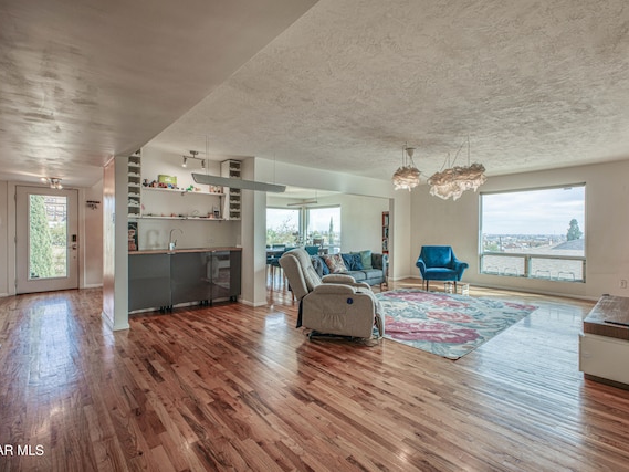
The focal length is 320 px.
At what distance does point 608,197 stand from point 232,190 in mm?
6931

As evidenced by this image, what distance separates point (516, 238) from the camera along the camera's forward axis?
707 centimetres

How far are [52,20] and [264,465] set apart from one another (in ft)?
7.93

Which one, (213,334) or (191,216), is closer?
(213,334)

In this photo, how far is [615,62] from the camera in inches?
95.9

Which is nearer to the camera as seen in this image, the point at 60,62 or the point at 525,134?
the point at 60,62

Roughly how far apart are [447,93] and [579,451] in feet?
9.43

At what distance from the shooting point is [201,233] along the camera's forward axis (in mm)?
5987

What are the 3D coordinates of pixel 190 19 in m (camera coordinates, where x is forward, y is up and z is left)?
(1.41, 0.95, 0.54)

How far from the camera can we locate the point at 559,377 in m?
2.82

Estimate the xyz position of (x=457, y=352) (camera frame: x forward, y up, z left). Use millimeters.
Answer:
(3420, -1253, -1541)

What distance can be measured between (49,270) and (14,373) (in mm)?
4926

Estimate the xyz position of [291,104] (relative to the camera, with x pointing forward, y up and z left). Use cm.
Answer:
(332, 136, 24)

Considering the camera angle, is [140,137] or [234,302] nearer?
[140,137]

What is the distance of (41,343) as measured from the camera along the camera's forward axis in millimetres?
3750

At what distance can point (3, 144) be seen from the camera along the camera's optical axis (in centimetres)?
354

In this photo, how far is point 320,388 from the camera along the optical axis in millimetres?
2666

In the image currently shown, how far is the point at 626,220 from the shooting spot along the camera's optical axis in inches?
220

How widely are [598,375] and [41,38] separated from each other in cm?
449

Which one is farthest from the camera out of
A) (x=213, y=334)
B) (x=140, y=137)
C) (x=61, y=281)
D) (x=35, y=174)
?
(x=61, y=281)

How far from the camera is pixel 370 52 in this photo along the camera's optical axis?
232cm

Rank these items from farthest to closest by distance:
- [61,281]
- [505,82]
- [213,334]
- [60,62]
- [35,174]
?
[61,281] > [35,174] > [213,334] > [505,82] > [60,62]

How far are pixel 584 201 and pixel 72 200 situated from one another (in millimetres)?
10569
